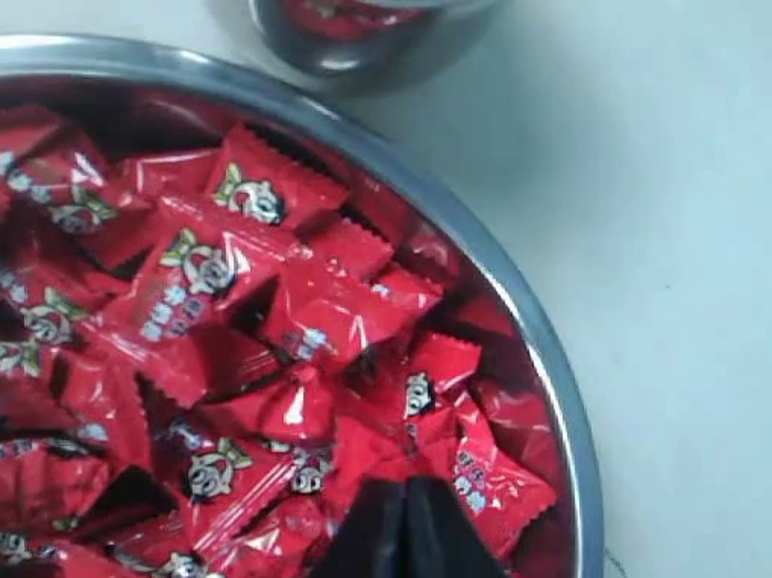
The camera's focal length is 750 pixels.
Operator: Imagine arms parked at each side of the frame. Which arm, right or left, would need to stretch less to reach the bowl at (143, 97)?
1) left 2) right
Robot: 1
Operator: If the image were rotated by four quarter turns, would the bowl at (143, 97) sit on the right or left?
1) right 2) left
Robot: 2
